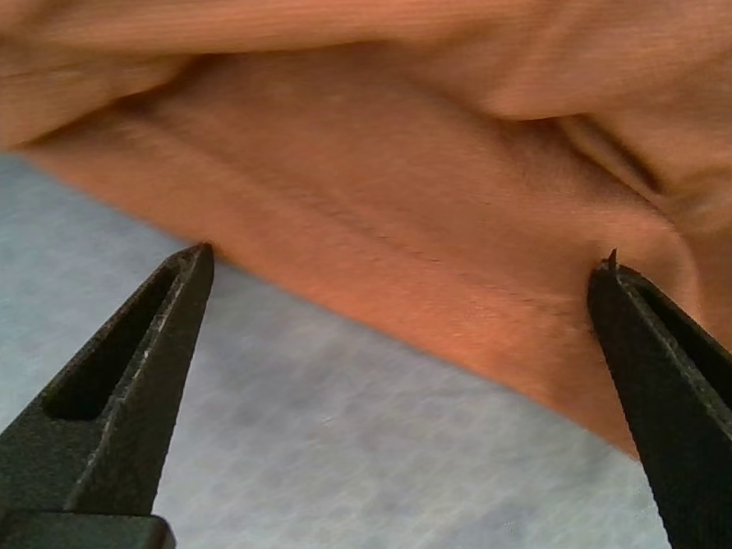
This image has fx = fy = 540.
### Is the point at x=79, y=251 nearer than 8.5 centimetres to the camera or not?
no

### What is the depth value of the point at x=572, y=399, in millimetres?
135 millimetres

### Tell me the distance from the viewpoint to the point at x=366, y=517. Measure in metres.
0.151 metres

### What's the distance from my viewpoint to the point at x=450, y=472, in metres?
0.152 metres

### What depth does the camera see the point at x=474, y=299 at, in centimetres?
12.8 centimetres

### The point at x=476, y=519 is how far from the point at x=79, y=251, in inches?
5.1 inches

